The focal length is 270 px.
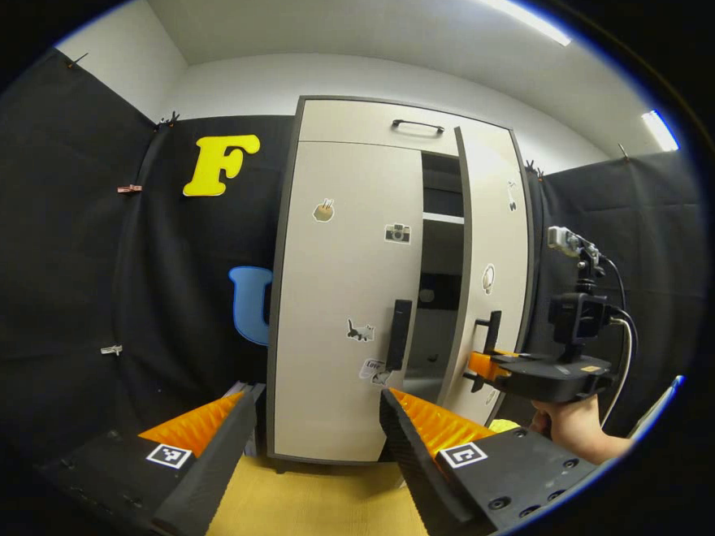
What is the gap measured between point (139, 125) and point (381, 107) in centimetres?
96.5

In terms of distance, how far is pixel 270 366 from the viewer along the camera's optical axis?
1.495 feet

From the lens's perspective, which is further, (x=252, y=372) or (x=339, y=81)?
(x=339, y=81)

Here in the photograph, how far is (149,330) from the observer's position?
729 millimetres

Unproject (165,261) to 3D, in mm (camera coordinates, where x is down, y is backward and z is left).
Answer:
(-34, -758, 692)

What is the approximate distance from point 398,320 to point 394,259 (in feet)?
0.42

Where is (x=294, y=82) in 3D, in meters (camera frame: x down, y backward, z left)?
(-1.056, -0.953, 0.257)

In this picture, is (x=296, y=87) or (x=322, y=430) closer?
(x=322, y=430)

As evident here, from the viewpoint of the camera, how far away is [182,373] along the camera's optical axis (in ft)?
2.51

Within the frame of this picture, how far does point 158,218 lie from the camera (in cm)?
74.7

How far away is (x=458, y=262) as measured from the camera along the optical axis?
79.5 centimetres

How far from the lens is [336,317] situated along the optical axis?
472 mm

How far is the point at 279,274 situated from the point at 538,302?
0.88m

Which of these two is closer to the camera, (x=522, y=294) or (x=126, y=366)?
(x=522, y=294)

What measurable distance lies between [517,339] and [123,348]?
4.153 ft

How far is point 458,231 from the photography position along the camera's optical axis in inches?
23.37

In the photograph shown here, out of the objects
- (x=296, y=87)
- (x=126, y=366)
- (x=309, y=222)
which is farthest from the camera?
(x=296, y=87)

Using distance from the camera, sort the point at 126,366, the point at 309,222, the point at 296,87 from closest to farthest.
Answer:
the point at 309,222
the point at 126,366
the point at 296,87

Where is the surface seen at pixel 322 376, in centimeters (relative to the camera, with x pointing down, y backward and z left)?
(24.3, -46.9, 6.2)

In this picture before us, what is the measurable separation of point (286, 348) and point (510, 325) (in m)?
0.46

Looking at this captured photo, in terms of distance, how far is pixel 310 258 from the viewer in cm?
46.8

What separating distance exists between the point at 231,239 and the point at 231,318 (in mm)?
320

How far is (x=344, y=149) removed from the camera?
1.597 feet
